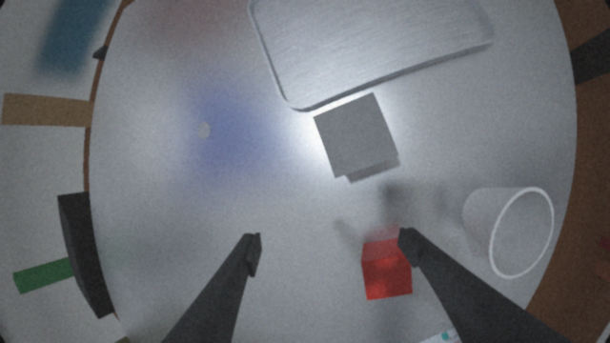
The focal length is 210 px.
The lateral offset of the card from the gripper fingertips is seven inches right.
The lateral offset of the coin from the gripper fingertips is six inches left.
The lateral offset of the cup from the gripper fingertips is eight inches right.
The lateral offset of the cube @ (355, 135) from the gripper fingertips is one inch right.
